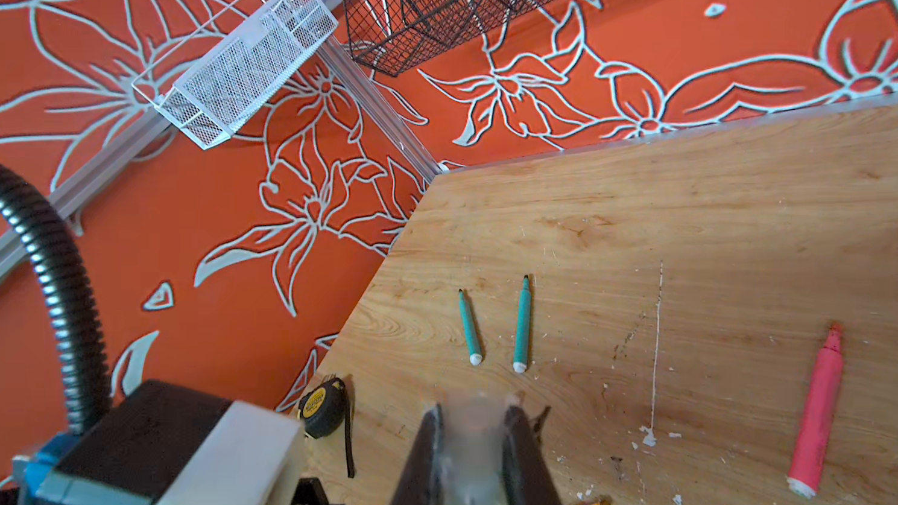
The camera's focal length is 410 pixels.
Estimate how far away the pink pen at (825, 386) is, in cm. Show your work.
Physical span ≈ 12.2 cm
Endpoints: (800, 494), (840, 325)
Span in pixels = √((840 - 800)² + (494 - 325)²) = 174 px
Depth = focal length × physical span / span in pixels = 410 × 12.2 / 174 = 28.7 cm
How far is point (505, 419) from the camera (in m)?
0.086
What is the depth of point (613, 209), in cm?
53.8
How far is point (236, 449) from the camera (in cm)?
10.1
